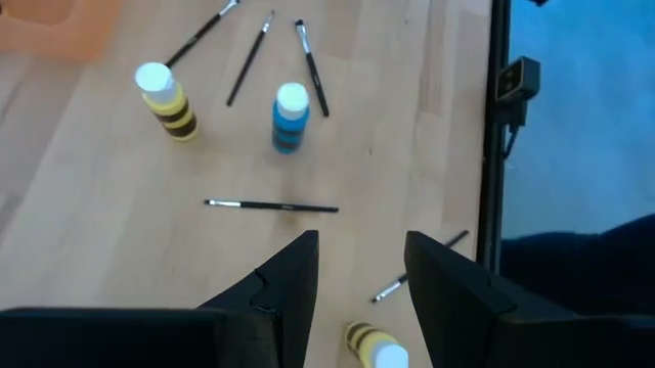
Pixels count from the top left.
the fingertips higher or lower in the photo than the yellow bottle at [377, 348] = higher
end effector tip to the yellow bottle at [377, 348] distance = 18.1cm
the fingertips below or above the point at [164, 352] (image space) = above
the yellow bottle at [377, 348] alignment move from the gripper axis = right by 2.5cm and down by 14.9cm
